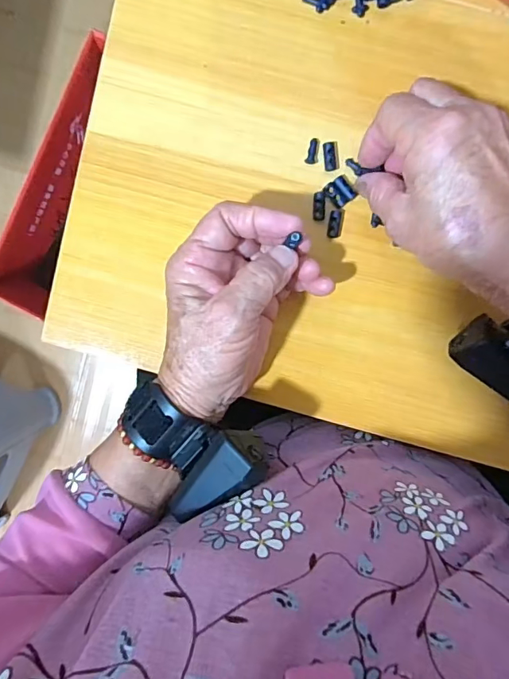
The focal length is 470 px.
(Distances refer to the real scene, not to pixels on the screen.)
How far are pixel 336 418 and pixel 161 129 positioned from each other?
24.3 centimetres

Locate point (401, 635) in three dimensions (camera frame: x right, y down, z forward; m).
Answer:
(0.065, 0.132, 0.207)

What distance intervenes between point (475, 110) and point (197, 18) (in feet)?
0.658

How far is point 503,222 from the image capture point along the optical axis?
0.761 feet

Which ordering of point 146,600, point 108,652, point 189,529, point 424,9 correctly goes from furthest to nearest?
1. point 424,9
2. point 189,529
3. point 146,600
4. point 108,652

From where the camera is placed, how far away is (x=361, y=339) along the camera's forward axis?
0.341m

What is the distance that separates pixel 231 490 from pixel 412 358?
0.158 meters

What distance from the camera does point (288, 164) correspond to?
0.328 metres

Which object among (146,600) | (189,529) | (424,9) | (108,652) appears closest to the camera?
(108,652)

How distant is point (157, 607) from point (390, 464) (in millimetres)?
182

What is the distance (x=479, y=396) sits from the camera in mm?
338

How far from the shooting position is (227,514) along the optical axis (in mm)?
267

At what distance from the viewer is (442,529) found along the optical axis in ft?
0.880

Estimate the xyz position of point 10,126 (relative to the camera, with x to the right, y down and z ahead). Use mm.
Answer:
(-449, -392, 858)

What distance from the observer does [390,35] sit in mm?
318

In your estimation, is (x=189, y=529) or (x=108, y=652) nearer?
(x=108, y=652)

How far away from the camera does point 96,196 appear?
0.333 meters

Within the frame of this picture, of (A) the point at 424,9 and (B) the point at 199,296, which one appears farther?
(A) the point at 424,9

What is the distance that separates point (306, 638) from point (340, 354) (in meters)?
0.190

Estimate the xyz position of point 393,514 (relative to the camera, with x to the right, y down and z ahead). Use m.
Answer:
(0.081, 0.102, 0.272)

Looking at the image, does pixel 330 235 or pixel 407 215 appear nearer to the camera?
pixel 407 215

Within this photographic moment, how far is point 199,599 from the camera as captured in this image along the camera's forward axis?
8.45 inches

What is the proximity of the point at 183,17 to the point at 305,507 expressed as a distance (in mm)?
331
